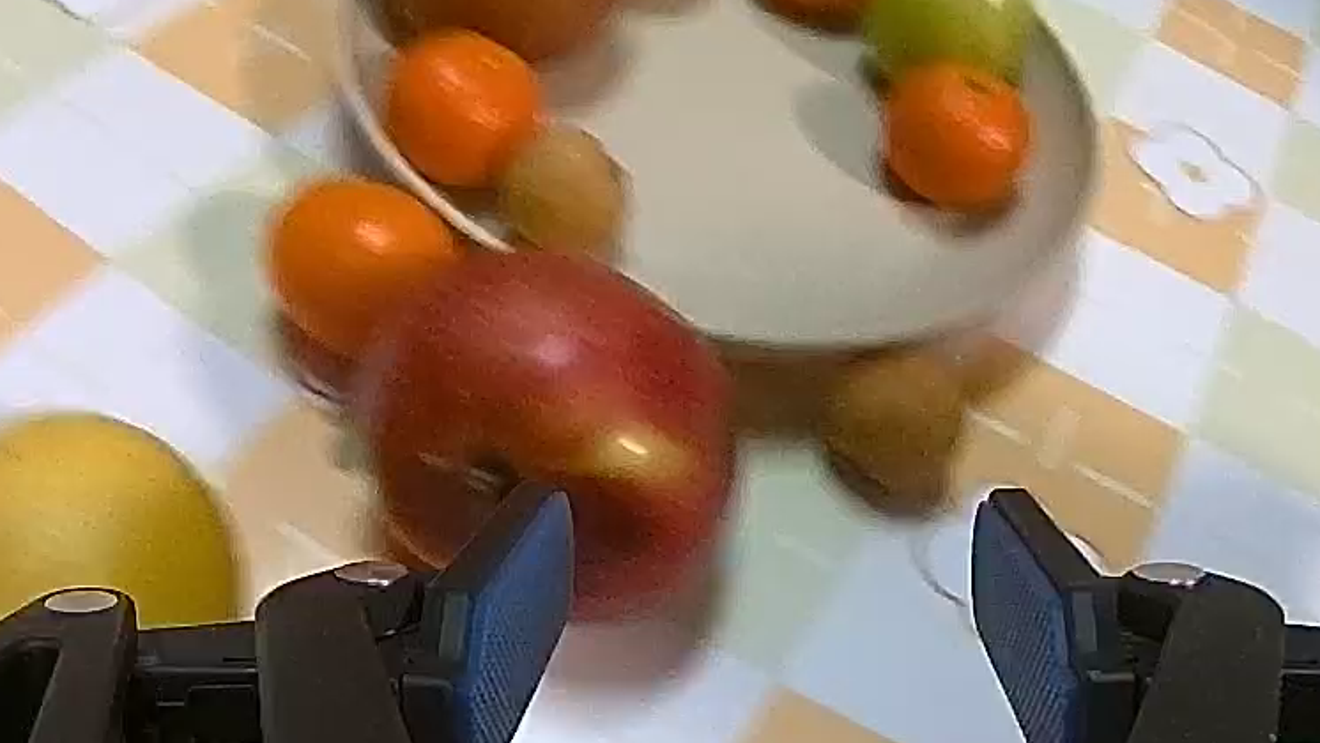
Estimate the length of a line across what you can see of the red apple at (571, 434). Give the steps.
Real size ≈ 6.4 cm
Endpoints: (367, 360), (732, 492)
Size in pixels = √((732 - 367)² + (492 - 360)²) = 388 px
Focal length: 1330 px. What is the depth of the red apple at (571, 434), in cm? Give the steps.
Distance from the camera = focal length · real size / size in pixels = 1330 · 6.4 / 388 = 21.9 cm
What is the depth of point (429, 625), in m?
0.101
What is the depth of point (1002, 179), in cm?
32.7
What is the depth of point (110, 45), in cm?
31.2
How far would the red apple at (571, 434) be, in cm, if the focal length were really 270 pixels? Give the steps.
Distance from the camera = focal length · real size / size in pixels = 270 · 6.4 / 388 = 4.5 cm
